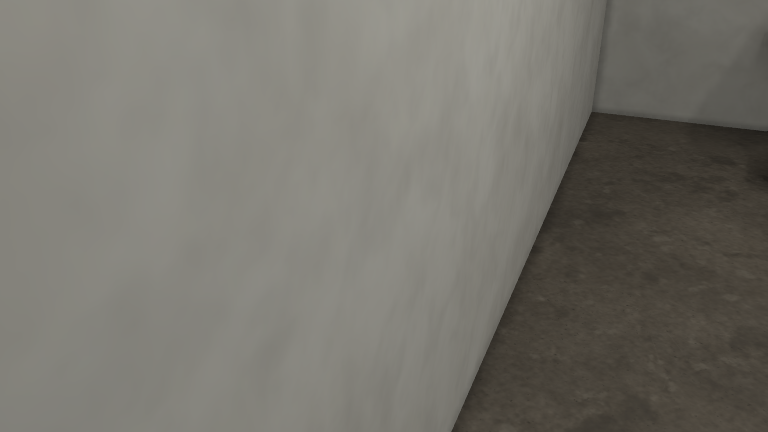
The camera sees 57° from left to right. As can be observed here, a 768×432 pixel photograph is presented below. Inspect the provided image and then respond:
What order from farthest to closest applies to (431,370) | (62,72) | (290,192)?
(431,370)
(290,192)
(62,72)

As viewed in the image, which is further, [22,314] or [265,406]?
[265,406]

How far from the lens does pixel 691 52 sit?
137.54 inches

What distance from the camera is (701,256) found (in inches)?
92.32

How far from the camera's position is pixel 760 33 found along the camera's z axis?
3.35 meters

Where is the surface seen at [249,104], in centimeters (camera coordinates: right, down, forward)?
(-10.9, -9.0, 57.4)

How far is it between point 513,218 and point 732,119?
2.19 metres

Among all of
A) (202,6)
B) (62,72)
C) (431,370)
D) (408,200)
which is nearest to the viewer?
(62,72)

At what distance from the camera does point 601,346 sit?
1.89 metres

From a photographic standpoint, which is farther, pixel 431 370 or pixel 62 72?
pixel 431 370

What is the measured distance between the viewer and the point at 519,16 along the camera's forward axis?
1547 mm

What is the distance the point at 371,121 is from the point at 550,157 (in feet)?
5.70

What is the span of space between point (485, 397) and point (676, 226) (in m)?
1.23

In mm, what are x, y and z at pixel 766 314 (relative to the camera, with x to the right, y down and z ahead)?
(1095, 282, 2035)

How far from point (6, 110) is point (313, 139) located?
14.06 inches

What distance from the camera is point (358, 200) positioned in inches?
32.79

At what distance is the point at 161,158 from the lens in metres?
0.48

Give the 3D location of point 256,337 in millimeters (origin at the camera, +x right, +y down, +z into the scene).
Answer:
(-117, 111, 651)

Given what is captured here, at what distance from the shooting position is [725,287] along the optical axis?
216.8cm

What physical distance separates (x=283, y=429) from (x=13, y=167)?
0.46 m

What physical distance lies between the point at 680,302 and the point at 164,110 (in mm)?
1936

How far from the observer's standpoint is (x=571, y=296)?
2116 mm

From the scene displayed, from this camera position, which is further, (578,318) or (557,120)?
(557,120)
